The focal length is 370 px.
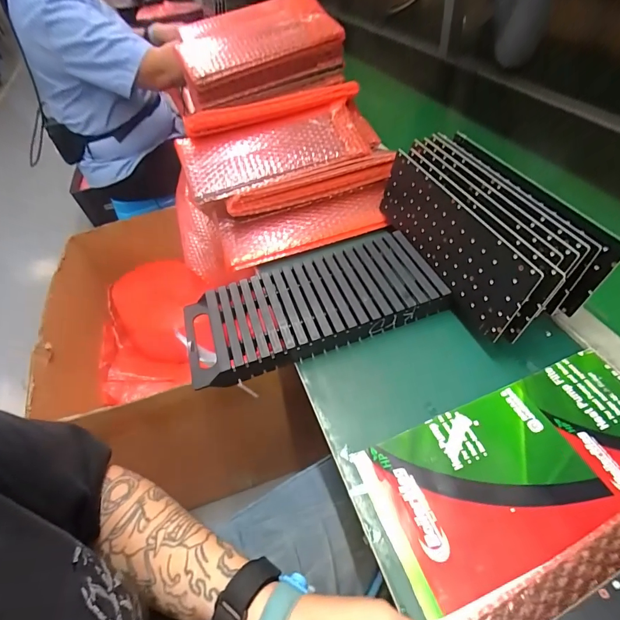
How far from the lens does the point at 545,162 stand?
3.710 ft

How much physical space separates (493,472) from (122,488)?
345 millimetres

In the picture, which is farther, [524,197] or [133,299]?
[133,299]

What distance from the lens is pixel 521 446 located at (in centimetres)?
34.9

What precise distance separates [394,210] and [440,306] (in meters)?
0.170

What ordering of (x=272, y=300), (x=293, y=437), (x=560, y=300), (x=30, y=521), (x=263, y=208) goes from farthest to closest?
1. (x=293, y=437)
2. (x=263, y=208)
3. (x=272, y=300)
4. (x=560, y=300)
5. (x=30, y=521)

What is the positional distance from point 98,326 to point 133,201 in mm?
489

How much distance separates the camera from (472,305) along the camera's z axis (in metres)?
0.417

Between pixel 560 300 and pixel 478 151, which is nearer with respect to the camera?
pixel 560 300

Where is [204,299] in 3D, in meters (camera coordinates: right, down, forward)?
(-0.146, -0.015, 0.510)

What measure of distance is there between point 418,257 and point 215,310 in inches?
10.92

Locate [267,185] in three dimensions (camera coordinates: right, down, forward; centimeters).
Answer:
(-6.5, -19.3, 56.8)

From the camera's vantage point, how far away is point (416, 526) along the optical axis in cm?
31.9

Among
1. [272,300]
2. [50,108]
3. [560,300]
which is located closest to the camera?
[560,300]

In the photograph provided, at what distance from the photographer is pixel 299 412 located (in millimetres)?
709

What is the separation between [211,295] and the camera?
489 mm

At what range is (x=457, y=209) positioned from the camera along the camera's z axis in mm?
427

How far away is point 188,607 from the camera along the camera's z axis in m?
0.288

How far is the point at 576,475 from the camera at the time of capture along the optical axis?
32.8 cm

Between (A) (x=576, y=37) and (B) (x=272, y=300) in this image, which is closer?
(B) (x=272, y=300)

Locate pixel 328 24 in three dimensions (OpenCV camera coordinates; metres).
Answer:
(0.036, -0.553, 0.715)

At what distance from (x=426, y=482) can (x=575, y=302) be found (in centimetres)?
24.9

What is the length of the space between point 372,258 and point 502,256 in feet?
0.593
